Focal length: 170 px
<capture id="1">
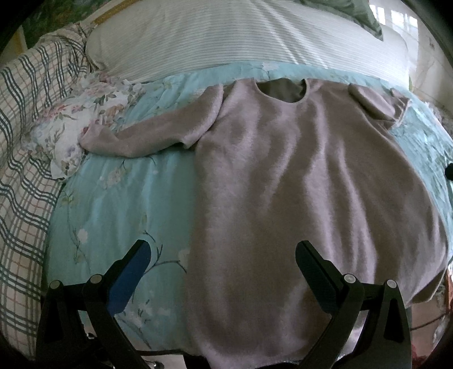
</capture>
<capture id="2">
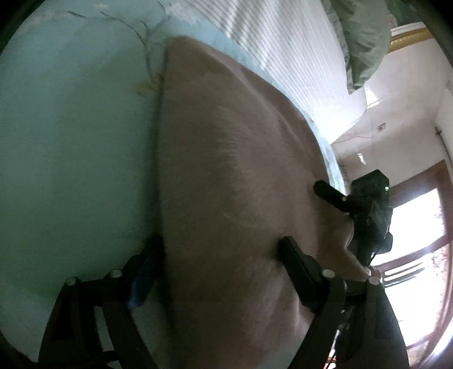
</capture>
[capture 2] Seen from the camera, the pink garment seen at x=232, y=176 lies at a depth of 0.114 metres.
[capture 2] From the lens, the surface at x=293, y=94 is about 0.413 metres away.
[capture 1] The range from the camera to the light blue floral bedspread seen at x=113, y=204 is 0.275 metres.
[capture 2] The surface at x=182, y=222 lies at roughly 0.096 metres from the camera.
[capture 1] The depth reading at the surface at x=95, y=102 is 0.400 metres.
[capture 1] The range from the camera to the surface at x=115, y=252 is 0.221 metres.
